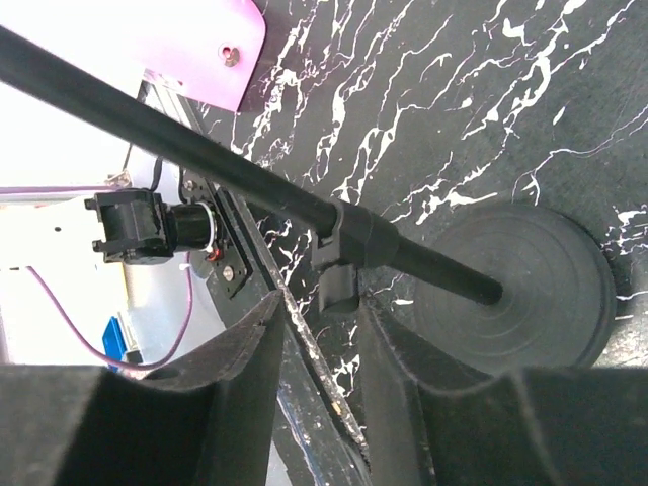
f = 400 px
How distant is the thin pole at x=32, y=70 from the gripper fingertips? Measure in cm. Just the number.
10.7
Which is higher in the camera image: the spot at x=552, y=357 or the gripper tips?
the gripper tips
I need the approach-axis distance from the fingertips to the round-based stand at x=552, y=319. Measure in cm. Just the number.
3.3
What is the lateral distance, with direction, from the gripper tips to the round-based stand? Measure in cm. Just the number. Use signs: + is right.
13.1
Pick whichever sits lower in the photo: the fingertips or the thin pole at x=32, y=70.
the fingertips
